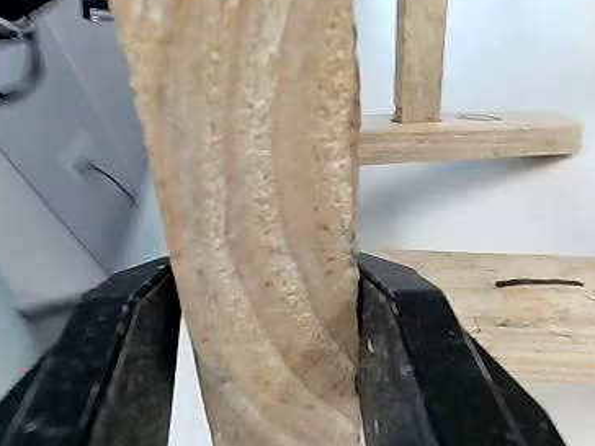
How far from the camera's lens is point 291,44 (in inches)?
2.86

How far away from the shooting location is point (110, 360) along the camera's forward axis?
61 millimetres

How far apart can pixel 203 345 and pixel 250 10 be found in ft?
0.171

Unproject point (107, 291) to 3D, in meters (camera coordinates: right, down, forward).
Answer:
(-0.030, 0.011, 0.075)

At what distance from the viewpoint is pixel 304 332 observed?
8.3cm

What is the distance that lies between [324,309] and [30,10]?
1.252 ft

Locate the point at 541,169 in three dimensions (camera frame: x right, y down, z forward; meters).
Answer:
(0.140, -0.030, 0.306)

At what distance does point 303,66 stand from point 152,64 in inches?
0.84

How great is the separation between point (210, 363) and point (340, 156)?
4.1 centimetres

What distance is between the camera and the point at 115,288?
0.077 metres

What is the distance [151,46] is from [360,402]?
0.066 m

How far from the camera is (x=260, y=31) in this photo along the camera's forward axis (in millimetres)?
72

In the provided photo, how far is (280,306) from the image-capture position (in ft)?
0.265

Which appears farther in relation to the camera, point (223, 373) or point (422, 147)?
point (422, 147)

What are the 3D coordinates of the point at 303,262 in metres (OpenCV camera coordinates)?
(0.001, 0.006, 0.080)

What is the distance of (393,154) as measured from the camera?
12.14 inches

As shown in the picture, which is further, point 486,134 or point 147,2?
point 486,134

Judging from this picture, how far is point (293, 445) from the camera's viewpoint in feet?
0.303

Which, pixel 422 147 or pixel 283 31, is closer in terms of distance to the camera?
pixel 283 31

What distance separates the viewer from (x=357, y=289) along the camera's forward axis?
3.31 inches
